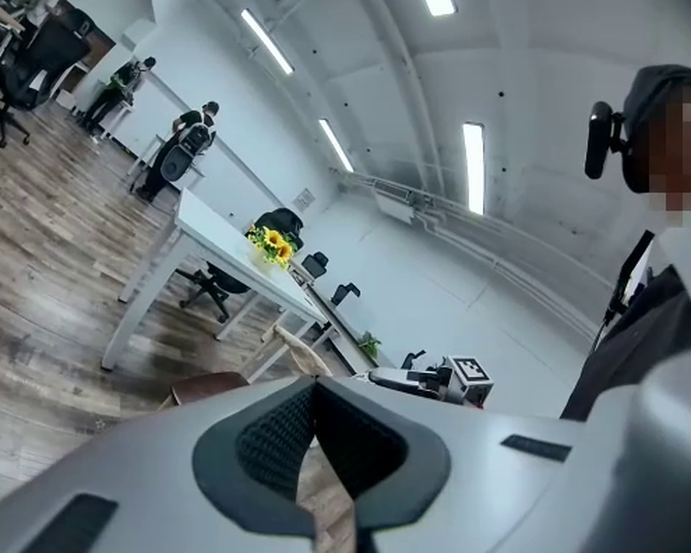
### Would you say the spot at pixel (405, 341) lies more than 5 m from where the camera is? (yes/no)
No

### Identify whichever of the spot at pixel (116, 296) and the spot at pixel (504, 211) lies farther from the camera.
It would be the spot at pixel (504, 211).

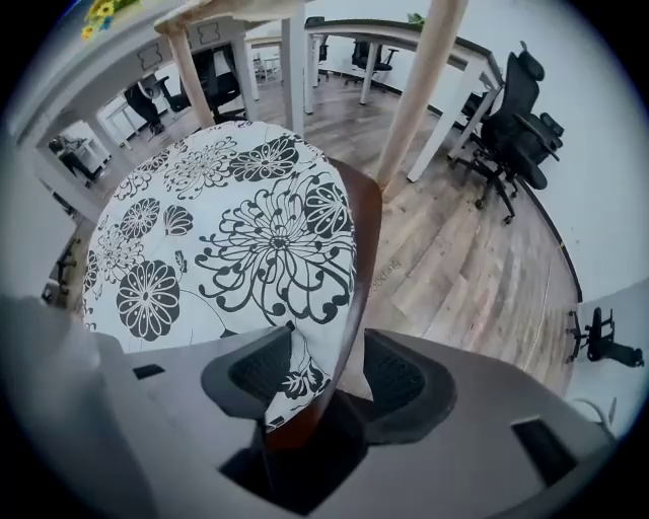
### Would you say the spot at pixel (322, 207) lies more than 0.3 m from where the camera is? (yes/no)
No

### Identify whichever of the spot at pixel (400, 267) and the spot at pixel (323, 204) lies farther from the camera.
It would be the spot at pixel (400, 267).

